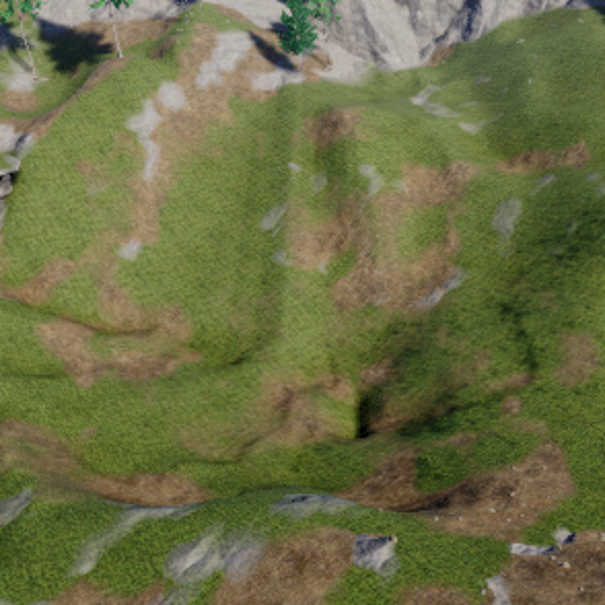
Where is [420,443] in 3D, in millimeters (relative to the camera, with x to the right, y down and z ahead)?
(6346, 7256, 35816)

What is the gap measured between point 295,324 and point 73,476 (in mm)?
18339

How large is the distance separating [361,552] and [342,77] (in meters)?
55.5

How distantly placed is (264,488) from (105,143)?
36.2 meters

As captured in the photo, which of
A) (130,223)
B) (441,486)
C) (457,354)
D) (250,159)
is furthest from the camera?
(250,159)

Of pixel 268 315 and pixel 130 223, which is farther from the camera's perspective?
pixel 130 223

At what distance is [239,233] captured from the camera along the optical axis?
54142 millimetres

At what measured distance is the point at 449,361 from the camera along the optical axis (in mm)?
40702

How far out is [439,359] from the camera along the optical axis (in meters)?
41.3

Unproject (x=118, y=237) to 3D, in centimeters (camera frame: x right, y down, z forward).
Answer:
(-1441, -535, 5270)

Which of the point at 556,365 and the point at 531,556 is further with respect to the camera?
the point at 556,365

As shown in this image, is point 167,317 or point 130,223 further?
point 130,223

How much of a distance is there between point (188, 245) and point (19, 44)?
35.2 m

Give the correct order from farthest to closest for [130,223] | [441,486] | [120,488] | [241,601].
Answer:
[130,223]
[120,488]
[441,486]
[241,601]

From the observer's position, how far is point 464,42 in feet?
237

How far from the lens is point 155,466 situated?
1419 inches

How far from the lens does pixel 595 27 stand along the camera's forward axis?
63496mm

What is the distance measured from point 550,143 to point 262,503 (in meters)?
41.7

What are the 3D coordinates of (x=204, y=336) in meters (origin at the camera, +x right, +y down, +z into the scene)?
(-6.86, 2.17, 48.32)

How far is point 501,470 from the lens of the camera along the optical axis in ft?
103

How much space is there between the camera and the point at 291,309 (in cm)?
4817

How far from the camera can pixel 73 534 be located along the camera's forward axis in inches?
1120

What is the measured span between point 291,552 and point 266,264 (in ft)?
93.4
